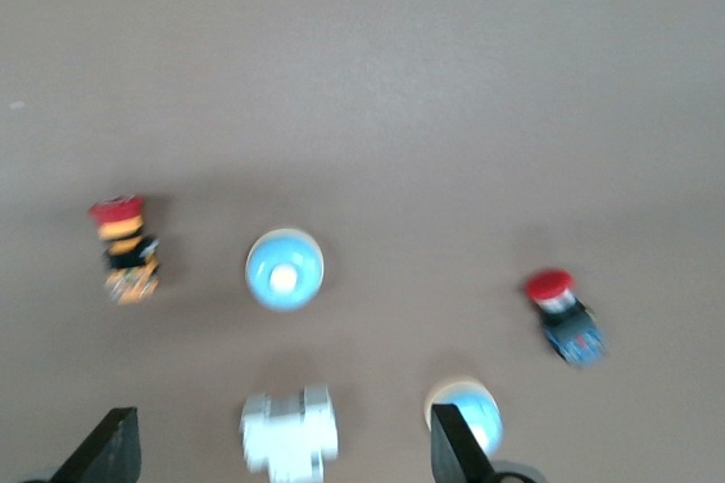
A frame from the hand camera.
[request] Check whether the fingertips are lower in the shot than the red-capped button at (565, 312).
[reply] yes
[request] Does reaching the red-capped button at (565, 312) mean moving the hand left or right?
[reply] right
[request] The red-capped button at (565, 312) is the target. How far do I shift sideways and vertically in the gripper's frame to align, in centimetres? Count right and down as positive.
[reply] [22, 3]
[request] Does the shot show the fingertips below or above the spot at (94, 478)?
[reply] above
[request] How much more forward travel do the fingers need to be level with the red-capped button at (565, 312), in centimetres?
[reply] 24
